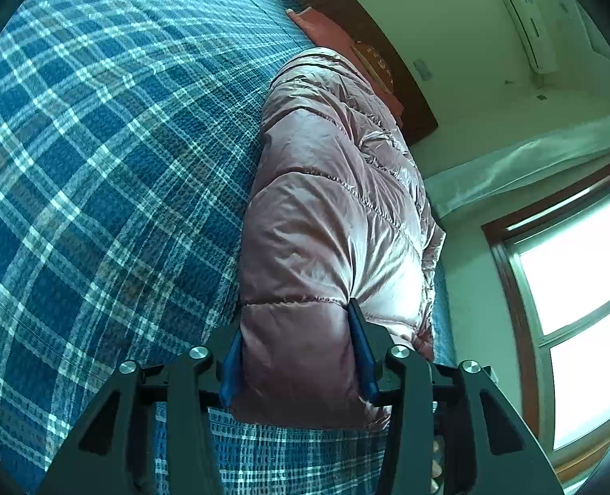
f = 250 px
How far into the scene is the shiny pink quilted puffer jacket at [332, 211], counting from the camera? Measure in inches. 5.0 inches, roughly.
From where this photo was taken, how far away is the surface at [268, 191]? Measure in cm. I'd say 13.5 centimeters.
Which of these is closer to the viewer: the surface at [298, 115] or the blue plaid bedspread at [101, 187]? I'd say the blue plaid bedspread at [101, 187].
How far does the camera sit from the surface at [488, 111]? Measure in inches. 58.7 inches, roughly.
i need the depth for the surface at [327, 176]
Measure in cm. 13.8 centimeters, roughly.
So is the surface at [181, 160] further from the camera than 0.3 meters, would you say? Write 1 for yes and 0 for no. 0
